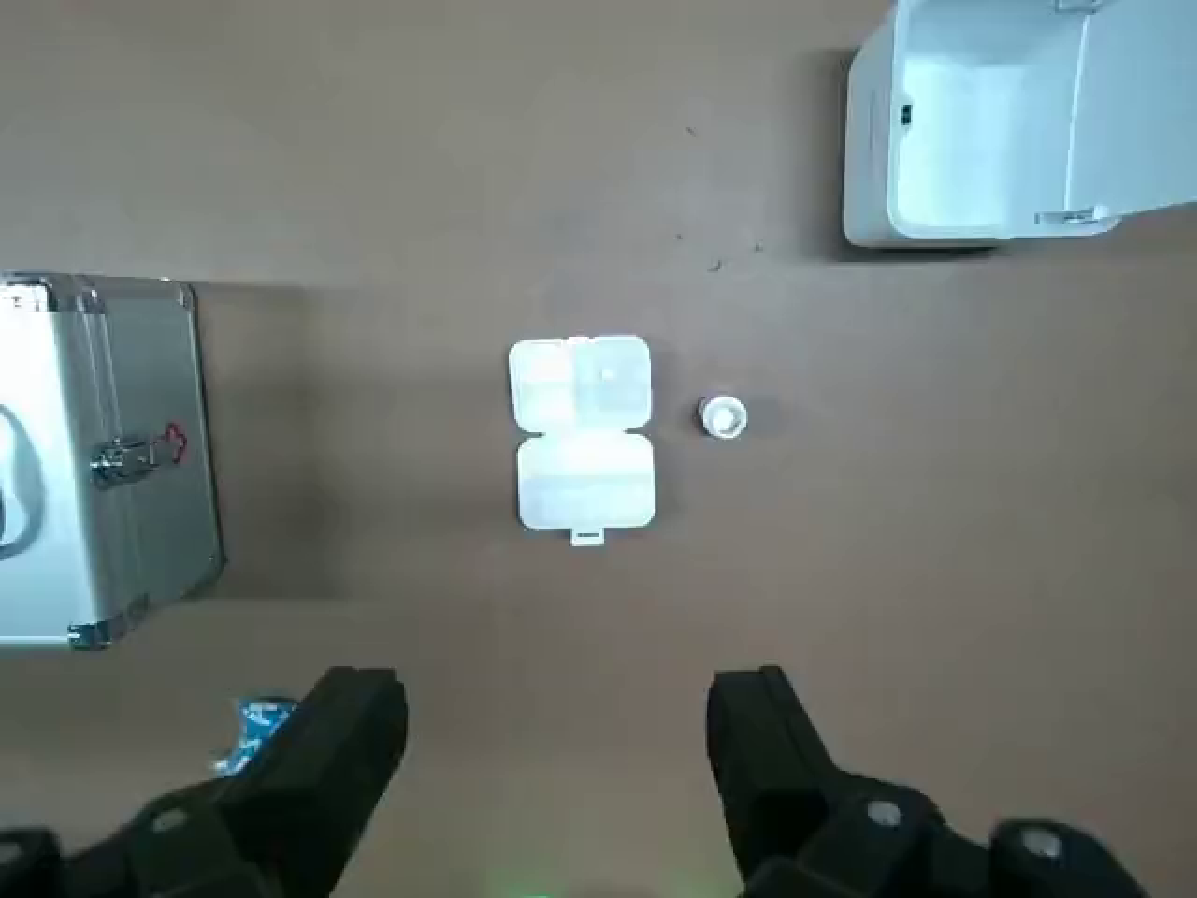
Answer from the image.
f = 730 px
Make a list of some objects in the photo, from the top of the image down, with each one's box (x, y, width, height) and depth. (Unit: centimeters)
- white open box: [844, 0, 353, 247]; 53.1 cm
- silver metal box: [0, 275, 224, 374]; 48.3 cm
- white open box: [509, 337, 146, 209]; 59.0 cm
- white bottle cap: [699, 395, 49, 45]; 55.8 cm
- blue plastic packet: [213, 698, 84, 78]; 62.8 cm

